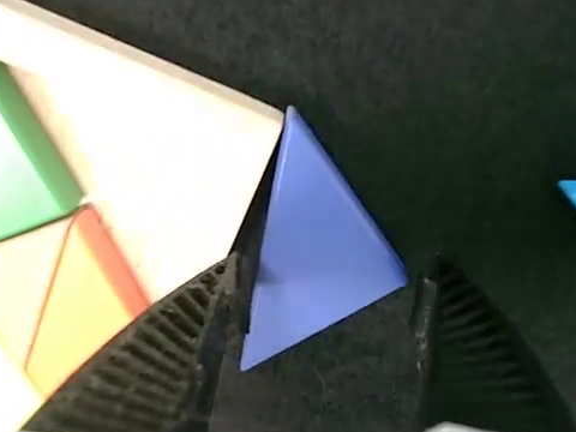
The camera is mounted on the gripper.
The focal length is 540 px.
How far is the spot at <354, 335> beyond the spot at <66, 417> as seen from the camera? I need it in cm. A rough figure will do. 6 cm
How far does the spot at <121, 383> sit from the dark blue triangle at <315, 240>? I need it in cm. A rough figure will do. 5 cm
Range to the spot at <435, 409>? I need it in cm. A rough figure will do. 9 cm
